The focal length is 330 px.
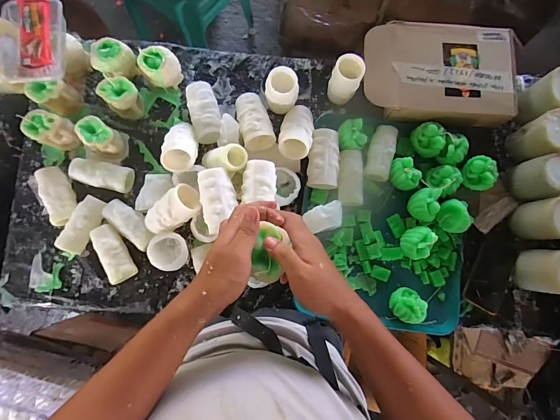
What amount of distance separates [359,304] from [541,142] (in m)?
0.543

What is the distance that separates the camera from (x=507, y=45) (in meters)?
0.678

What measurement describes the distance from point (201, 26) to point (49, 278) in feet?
2.859

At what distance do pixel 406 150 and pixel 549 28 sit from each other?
50.06 inches

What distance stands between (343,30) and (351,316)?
1246 mm

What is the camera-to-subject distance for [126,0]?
1.185 meters

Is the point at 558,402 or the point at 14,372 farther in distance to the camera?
the point at 14,372

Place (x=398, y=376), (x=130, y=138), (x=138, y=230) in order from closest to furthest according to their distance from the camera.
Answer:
(x=398, y=376), (x=138, y=230), (x=130, y=138)

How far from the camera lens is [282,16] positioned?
1.296 metres

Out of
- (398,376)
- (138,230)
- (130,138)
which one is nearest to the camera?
(398,376)

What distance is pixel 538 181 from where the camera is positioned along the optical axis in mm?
632

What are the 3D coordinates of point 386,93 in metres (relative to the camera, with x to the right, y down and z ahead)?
(0.215, -0.236, 0.664)

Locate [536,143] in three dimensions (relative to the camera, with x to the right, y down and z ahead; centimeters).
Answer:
(51.0, -13.3, 64.5)

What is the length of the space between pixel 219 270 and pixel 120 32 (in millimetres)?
1575

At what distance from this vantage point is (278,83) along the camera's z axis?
636mm

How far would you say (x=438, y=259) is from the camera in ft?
2.265

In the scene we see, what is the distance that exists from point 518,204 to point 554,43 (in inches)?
46.96

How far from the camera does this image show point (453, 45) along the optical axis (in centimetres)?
68.0

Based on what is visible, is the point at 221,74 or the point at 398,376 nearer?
the point at 398,376

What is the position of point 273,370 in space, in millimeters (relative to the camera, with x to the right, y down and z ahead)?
(-7, 175, 365)

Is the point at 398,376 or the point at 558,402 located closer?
the point at 398,376

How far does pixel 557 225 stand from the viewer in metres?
0.602

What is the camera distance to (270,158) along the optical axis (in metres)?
0.689
